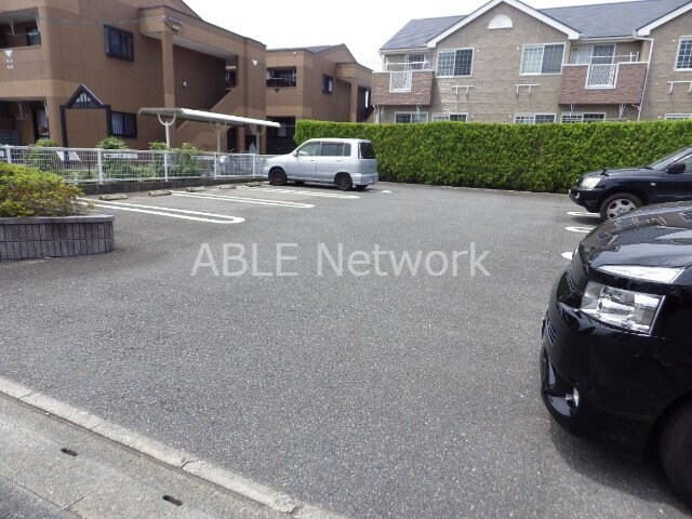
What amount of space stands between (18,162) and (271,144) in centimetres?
2141

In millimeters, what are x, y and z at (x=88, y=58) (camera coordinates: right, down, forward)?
(-9399, -7310, 16812)

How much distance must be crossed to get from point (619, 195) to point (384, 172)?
34.5 ft

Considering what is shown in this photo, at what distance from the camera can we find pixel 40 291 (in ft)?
14.0

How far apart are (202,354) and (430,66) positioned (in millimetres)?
22732

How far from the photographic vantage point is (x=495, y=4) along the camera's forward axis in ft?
68.6

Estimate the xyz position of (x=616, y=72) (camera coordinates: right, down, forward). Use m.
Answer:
(11.09, -7.64, 18.89)

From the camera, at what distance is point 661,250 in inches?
80.4

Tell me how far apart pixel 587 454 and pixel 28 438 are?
9.06 ft

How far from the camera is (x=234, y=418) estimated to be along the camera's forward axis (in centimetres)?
247

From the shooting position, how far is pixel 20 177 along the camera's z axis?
5344 millimetres

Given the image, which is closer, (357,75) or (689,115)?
(689,115)

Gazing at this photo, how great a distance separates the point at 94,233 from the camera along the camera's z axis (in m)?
5.66

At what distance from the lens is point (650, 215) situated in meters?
2.73

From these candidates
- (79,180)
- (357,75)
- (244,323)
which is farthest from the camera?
(357,75)

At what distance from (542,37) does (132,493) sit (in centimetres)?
2338

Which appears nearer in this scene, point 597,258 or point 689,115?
point 597,258

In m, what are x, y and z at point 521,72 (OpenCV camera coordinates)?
(7.98, -8.47, 20.95)

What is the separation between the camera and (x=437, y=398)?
8.91 feet

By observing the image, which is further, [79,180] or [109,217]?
[79,180]

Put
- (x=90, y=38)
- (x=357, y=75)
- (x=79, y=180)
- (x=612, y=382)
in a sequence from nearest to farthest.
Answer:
(x=612, y=382) < (x=79, y=180) < (x=90, y=38) < (x=357, y=75)

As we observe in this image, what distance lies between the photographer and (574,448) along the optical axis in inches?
90.8

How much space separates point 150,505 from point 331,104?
31635 millimetres
